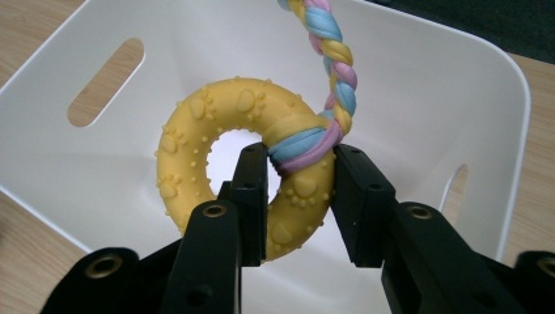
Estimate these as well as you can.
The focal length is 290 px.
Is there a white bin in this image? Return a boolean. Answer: True
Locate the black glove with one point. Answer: I don't see any black glove in this image.
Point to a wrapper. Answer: I can't spot any wrapper.
